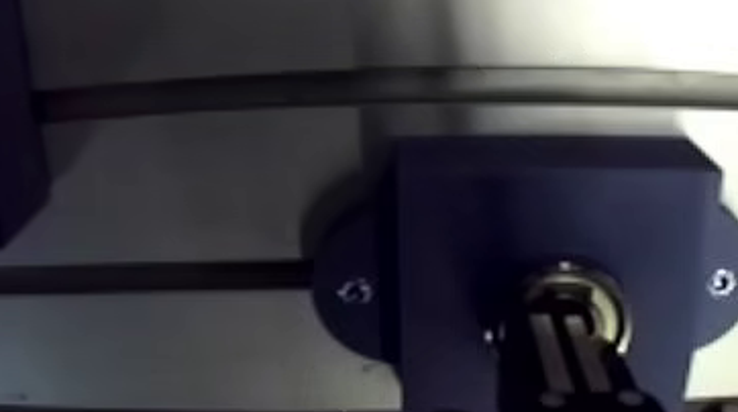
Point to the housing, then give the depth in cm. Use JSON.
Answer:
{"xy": [473, 227], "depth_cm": 17.2}

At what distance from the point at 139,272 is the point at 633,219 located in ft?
0.436

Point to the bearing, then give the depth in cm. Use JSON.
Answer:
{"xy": [600, 298], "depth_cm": 17.2}

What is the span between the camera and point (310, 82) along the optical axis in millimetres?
192

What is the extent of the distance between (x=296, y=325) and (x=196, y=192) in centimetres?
4.6

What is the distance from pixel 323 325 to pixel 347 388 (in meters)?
0.030

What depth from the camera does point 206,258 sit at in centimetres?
20.5

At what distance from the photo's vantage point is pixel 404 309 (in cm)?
18.0

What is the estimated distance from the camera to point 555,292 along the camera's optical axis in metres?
0.172

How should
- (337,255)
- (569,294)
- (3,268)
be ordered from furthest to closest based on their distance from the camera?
(3,268)
(337,255)
(569,294)

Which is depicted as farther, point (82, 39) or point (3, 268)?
point (3, 268)

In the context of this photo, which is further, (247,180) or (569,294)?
(247,180)

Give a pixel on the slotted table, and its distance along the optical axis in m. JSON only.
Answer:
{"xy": [370, 41], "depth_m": 0.182}

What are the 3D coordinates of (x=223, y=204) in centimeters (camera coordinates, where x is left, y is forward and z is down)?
(3.7, 20.0, 0.0)

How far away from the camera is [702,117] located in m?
0.185

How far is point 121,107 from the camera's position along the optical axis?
19.5 centimetres

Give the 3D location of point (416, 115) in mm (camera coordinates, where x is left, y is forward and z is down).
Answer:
(-11, 189, -22)

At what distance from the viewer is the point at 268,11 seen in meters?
0.180

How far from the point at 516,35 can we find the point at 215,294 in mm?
105

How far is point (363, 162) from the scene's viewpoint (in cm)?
19.4
